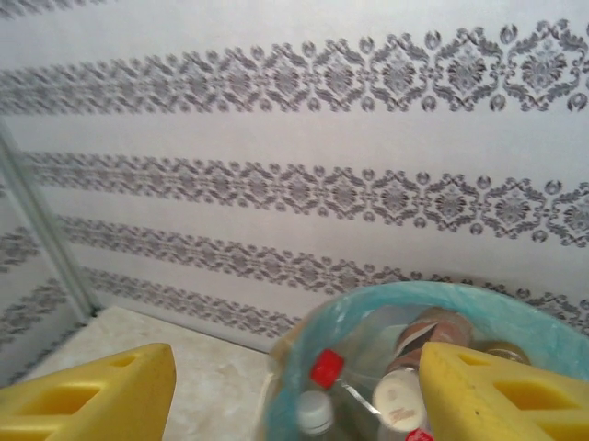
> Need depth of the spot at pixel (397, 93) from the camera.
About 0.355 meters.
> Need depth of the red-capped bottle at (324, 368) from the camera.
About 0.298 meters.
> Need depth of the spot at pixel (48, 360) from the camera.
About 0.709 meters.
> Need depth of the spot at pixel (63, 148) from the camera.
About 0.609 meters.
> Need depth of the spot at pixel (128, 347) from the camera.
About 0.713 meters.
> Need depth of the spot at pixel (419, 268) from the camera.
About 0.449 meters.
